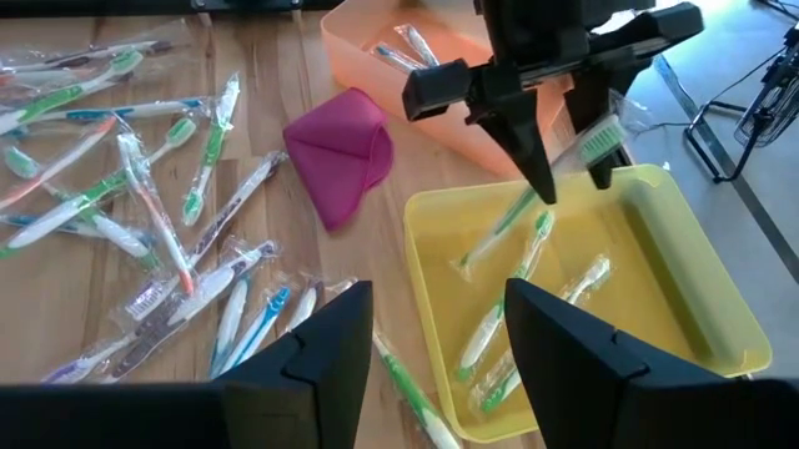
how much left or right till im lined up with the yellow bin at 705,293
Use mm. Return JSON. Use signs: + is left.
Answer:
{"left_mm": -246}
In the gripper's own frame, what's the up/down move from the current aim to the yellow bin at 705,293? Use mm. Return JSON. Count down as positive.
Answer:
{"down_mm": 121}
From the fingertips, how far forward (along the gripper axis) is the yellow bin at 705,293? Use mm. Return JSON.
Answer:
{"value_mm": 205}
